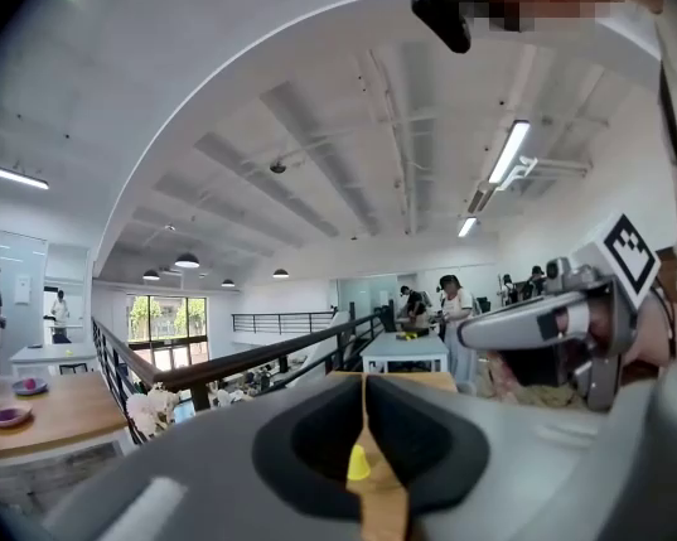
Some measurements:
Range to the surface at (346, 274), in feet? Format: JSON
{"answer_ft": 21.4}
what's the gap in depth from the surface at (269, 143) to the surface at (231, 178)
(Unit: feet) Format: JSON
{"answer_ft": 2.2}
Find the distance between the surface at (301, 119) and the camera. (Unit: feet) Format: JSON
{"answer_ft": 7.6}
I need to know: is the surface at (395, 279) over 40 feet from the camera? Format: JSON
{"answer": false}
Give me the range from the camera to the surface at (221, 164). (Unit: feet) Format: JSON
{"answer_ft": 9.5}
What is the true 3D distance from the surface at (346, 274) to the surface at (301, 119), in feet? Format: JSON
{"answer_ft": 15.9}
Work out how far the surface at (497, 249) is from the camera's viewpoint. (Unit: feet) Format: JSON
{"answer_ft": 16.0}
